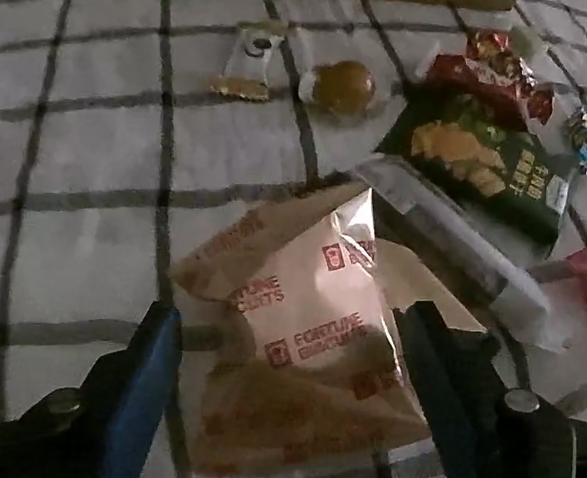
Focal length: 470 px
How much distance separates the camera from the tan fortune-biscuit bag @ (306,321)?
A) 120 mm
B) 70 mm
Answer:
A
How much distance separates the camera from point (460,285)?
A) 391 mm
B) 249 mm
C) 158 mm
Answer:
C
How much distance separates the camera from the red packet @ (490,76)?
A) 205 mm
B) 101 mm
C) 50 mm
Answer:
A
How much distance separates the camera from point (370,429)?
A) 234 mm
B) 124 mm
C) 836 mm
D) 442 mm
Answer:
B
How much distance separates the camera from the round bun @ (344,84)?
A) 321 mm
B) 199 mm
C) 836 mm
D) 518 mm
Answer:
B
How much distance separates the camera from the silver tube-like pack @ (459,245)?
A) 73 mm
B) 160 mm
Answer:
B
